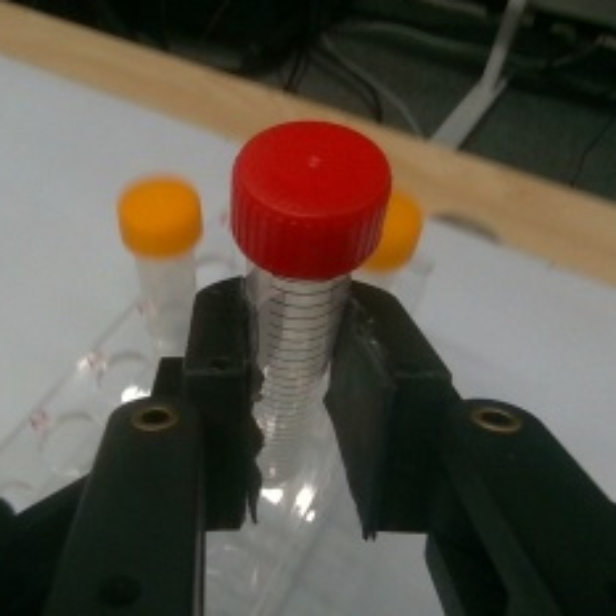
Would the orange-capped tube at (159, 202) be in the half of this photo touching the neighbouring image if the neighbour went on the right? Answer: No.
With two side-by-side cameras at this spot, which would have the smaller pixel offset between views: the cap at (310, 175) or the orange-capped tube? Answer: The orange-capped tube.
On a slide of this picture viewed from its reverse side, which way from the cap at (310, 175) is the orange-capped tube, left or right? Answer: Right.
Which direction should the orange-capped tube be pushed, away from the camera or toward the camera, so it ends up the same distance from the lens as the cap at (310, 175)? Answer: Toward the camera.
